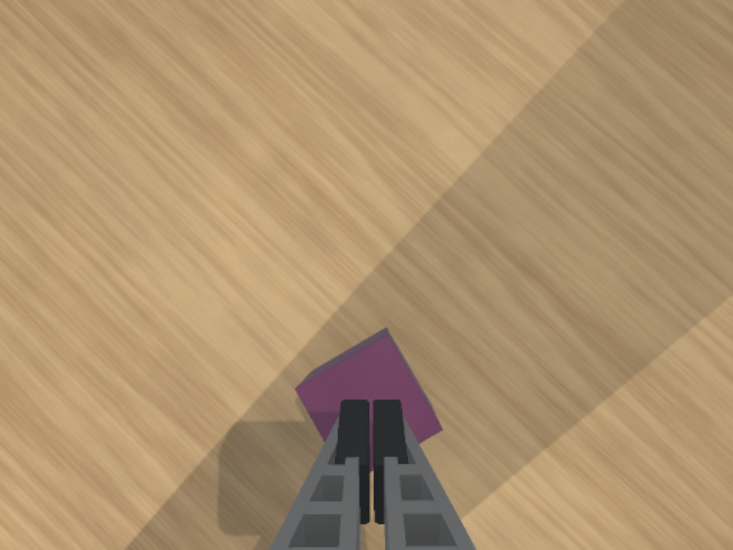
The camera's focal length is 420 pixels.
**Question:** Distance from the cube at x=370, y=383 to point x=119, y=79?
**Answer:** 8.2 inches

**Question:** For this photo, is point x=12, y=491 or the cube at x=370, y=383 closer to the camera?
**Answer:** The cube at x=370, y=383

**Question:** Can you tell how far point x=183, y=2 is from the camera?
**Answer:** 8.9 inches

